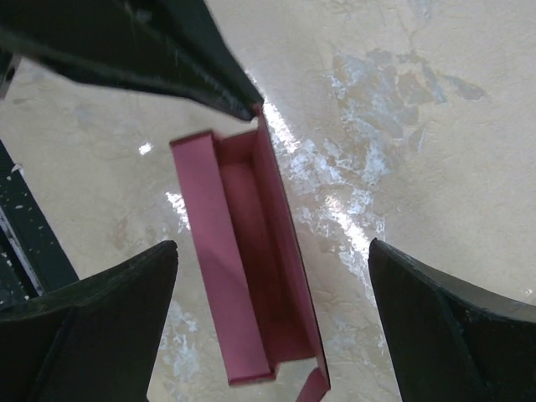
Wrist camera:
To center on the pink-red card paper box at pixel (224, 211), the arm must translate left.
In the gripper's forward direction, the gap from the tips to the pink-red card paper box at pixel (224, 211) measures 1.9 centimetres.
